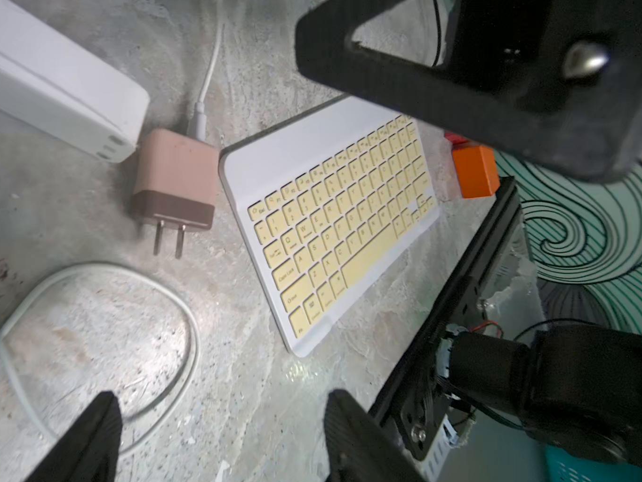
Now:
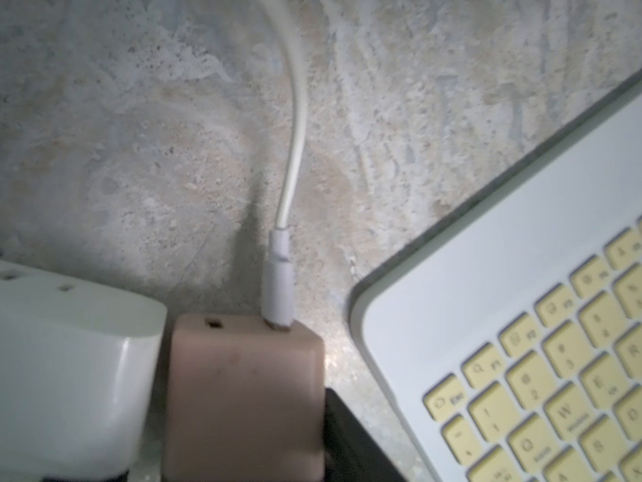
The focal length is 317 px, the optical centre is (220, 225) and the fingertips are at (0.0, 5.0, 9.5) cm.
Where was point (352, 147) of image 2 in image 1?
[227, 82]
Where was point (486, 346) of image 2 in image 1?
[275, 191]
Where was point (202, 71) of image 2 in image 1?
[159, 13]
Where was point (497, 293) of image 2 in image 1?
[281, 168]
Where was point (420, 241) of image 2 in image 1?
[252, 138]
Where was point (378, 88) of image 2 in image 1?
[240, 59]
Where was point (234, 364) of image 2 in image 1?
[182, 145]
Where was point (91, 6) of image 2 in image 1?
out of view
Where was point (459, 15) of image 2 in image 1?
[277, 40]
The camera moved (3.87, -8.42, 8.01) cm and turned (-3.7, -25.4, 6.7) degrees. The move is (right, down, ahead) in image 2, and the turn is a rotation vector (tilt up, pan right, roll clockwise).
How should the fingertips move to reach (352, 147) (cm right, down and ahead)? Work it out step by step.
Same point in image 1: (227, 82)
Lens distortion: small, but non-square pixels can throw off triangulation
Estimated depth ≈ 10.7 cm
Right of the camera = (x - centre x) * depth / focal length = (352 - 220) * 10.7 / 317 = 4.5 cm
Down from the camera = (y - centre y) * depth / focal length = (147 - 225) * 10.7 / 317 = -2.6 cm
Offset = (right, down, depth) - fingertips = (4.5, -2.6, 10.7) - (0.0, 5.0, 9.5) = (4.5, -7.6, 1.2) cm
Between the fingers? no
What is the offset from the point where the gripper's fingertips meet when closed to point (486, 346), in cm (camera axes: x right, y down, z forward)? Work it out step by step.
Same point in image 1: (275, 191)
Lens distortion: small
With the camera's turn undone = (275, 191) rotated by (3.7, 25.4, -6.7) degrees = (438, 144)
Disparity in y = 144 - 346 = -202 px
Pixels from centre = 144 - 225 = -81 px
Depth = (focal length * move down - pixels from centre * move ahead) / disparity = (317 * (-8.42) - (-81) * 8.01) / (-202) = (-2669.14 - (-648.81)) / (-202) = -2020.33 / (-202) = 10.0 cm
Right of the camera ≈ 8.4 cm
Down from the camera ≈ 3.6 cm
Offset = (right, down, depth) - fingertips = (8.4, 3.6, 10.0) - (0.0, 5.0, 9.5) = (8.4, -1.4, 0.5) cm
Between the fingers? no
